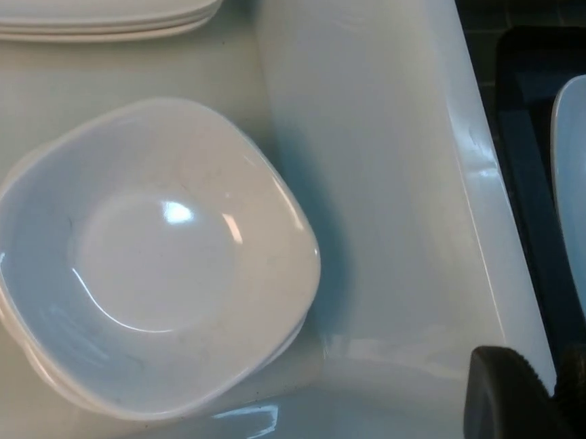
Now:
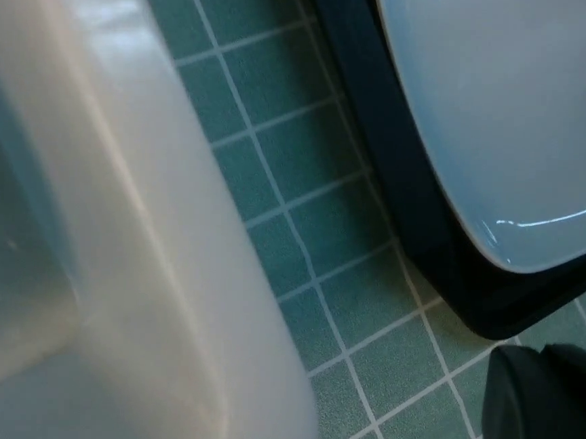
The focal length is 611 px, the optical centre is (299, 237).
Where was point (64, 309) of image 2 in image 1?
[317, 355]
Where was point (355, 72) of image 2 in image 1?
[537, 237]
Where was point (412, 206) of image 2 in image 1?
[568, 341]
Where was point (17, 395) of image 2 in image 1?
[283, 405]
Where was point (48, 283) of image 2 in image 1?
[311, 334]
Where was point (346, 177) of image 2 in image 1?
hidden
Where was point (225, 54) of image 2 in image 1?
hidden
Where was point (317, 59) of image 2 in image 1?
hidden
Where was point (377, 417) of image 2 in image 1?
out of view
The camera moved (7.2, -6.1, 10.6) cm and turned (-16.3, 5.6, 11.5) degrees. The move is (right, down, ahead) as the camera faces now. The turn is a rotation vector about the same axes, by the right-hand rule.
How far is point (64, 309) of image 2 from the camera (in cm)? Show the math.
In image 1: (317, 355)
Lens distortion: small
Without the rotation = (317, 355) rotated by (16.3, -5.6, -11.5) degrees = (263, 181)
Disparity in x = 263 - 64 = 199 px
Pixels from centre = 263 - 299 = -36 px
Depth = (focal length * move right - pixels from centre * move ahead) / disparity = (611 * 7.2 - (-36) * 10.6) / 199 = (4399.2 - (-381.6)) / 199 = 4780.8 / 199 = 24.0 cm
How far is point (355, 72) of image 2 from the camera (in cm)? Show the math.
In image 1: (537, 237)
Lens distortion: small
Without the rotation = (537, 237) rotated by (16.3, -5.6, -11.5) degrees = (458, 19)
Disparity in x = 458 - 355 = 103 px
Pixels from centre = 458 - 299 = 159 px
Depth = (focal length * move right - pixels from centre * move ahead) / disparity = (611 * 7.2 - 159 * 10.6) / 103 = (4399.2 - 1685.4) / 103 = 2713.8 / 103 = 26.3 cm
